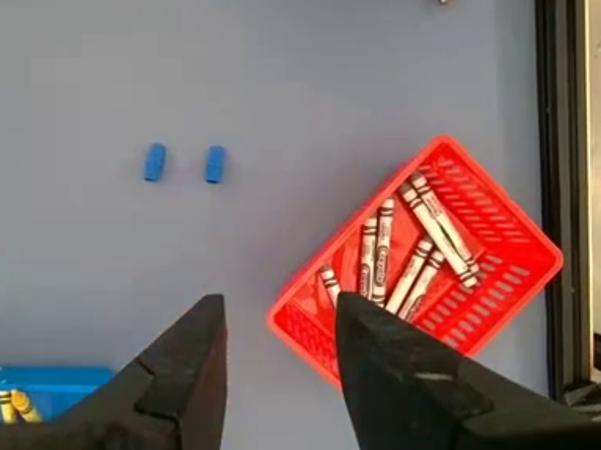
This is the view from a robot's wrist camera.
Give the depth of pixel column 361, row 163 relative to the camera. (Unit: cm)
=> 35.9
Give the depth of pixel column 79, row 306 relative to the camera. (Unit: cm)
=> 33.4
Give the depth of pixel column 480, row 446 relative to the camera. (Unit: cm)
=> 5.8
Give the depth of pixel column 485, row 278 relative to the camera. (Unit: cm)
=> 36.4
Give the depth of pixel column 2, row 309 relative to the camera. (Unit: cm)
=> 32.4
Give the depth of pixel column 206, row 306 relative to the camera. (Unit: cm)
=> 9.6
